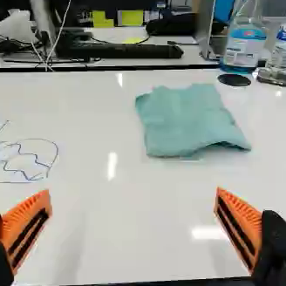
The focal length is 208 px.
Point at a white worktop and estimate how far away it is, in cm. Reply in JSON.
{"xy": [105, 233], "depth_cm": 25.0}
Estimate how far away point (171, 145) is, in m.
0.36
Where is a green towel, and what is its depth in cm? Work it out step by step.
Location: (189, 119)
Opposite edges: (142, 124), (232, 115)
Span in the image = √((232 - 142)² + (124 - 115)²) = 90 px
Real span ≈ 18.1 cm
Depth = focal length × real span / span in the image = 208 × 18.1 / 90 = 41.8 cm
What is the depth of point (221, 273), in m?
0.22
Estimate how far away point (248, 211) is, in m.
0.14
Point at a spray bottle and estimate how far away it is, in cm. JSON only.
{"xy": [247, 42], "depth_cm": 57.8}
